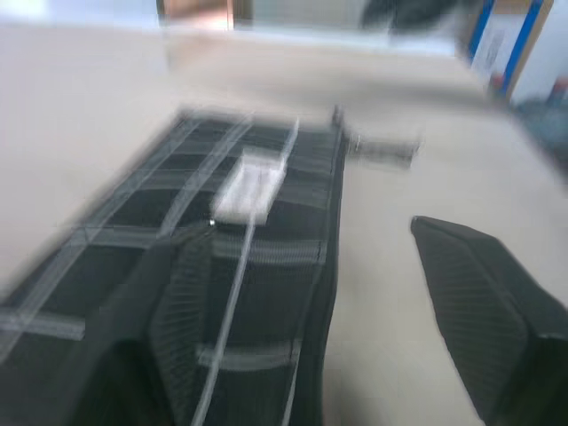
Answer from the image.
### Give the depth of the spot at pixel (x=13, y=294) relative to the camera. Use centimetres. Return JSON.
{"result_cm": 14.0}

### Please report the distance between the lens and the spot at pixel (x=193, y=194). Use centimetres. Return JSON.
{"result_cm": 19.1}

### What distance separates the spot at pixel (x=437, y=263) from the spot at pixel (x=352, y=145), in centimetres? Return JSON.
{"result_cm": 19.6}

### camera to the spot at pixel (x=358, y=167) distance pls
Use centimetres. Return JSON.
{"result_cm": 24.8}

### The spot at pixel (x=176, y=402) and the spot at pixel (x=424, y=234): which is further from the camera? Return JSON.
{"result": "spot at pixel (x=424, y=234)"}

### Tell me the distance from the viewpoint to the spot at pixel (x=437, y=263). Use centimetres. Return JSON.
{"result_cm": 8.5}

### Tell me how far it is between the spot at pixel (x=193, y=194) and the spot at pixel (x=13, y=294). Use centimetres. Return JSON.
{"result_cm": 9.0}

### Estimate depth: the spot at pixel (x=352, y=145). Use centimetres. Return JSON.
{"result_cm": 26.8}

